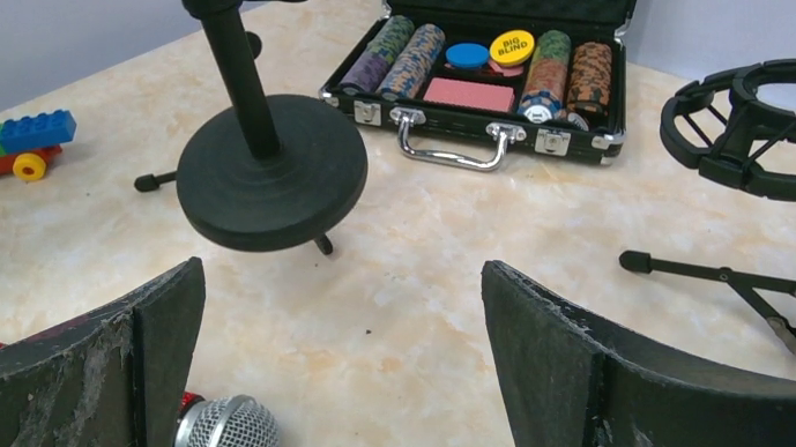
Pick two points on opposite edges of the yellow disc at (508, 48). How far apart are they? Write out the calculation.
Physical size ~ 4.8 cm
Edge pixels: (490, 48), (533, 48)
Size in the image = 533 - 490 = 43 px
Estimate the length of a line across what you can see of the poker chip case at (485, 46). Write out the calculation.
Physical size ~ 30.9 cm
Edge pixels: (354, 46), (624, 46)
Size in the image = 624 - 354 = 270 px
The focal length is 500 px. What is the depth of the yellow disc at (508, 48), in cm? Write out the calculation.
Distance = focal length * physical size / size in the image = 500 * 4.8 / 43 = 55.8 cm
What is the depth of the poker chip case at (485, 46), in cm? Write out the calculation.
Distance = focal length * physical size / size in the image = 500 * 30.9 / 270 = 57.2 cm
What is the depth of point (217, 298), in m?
0.385
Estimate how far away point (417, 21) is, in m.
0.639
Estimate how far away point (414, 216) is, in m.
0.435
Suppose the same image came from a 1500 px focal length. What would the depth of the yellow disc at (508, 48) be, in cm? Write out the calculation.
Distance = focal length * physical size / size in the image = 1500 * 4.8 / 43 = 167.4 cm
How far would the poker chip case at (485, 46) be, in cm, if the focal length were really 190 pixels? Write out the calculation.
Distance = focal length * physical size / size in the image = 190 * 30.9 / 270 = 21.7 cm
